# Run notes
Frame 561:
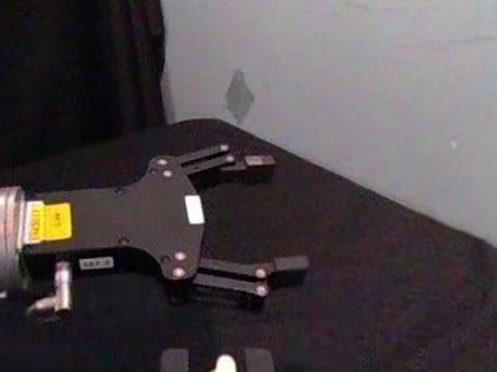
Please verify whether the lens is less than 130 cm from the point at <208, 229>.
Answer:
Yes
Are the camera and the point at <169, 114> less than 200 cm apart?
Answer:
Yes
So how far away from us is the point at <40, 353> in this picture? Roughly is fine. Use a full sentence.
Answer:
Relative to the camera, the point at <40, 353> sits at a depth of 41 cm.
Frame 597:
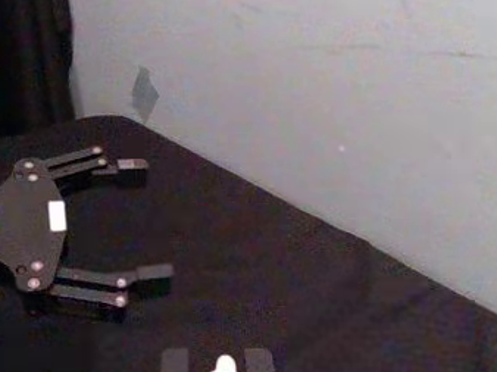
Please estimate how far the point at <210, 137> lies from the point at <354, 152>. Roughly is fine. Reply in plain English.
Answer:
Straight-line distance, the point at <210, 137> to the point at <354, 152>: 21 cm.
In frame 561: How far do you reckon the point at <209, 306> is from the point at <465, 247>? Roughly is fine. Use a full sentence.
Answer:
The distance separating the point at <209, 306> and the point at <465, 247> is roughly 22 cm.
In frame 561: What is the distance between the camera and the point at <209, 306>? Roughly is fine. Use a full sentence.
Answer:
The point at <209, 306> lies at roughly 45 cm from the camera.
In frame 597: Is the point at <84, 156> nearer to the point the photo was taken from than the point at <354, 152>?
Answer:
Yes
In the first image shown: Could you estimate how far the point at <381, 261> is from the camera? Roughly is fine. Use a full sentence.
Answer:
From where the picture was taken, the point at <381, 261> is about 50 cm away.
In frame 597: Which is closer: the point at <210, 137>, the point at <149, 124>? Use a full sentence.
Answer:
Of the point at <210, 137> and the point at <149, 124>, the lower depth value goes to the point at <210, 137>.
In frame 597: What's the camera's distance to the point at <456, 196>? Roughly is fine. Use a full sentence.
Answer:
The range from the camera to the point at <456, 196> is 44 cm.
